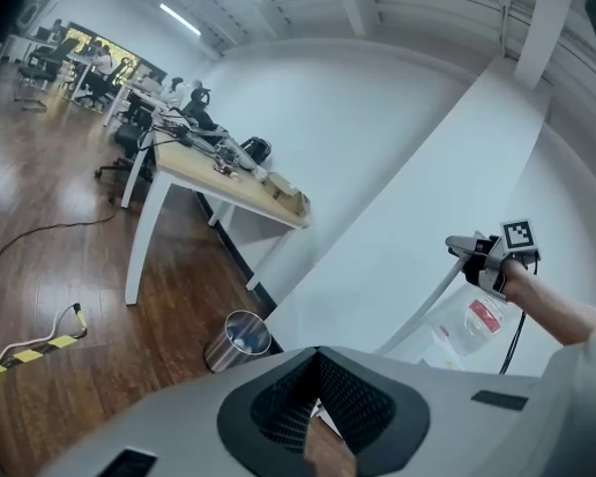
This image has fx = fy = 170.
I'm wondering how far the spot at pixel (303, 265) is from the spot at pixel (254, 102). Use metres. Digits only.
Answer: 2.216
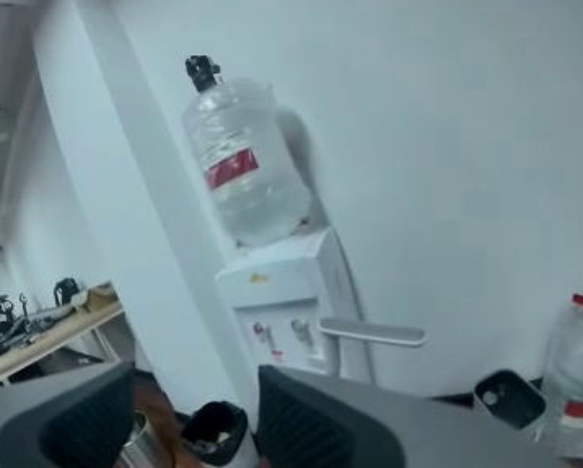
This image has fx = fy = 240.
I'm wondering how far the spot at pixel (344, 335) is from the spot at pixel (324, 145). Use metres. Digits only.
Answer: 0.619
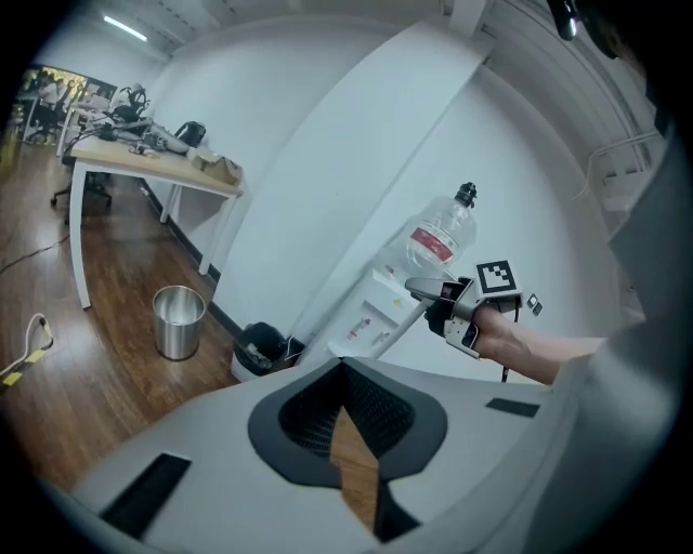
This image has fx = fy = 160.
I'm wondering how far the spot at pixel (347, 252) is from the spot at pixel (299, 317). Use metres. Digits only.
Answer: 0.447
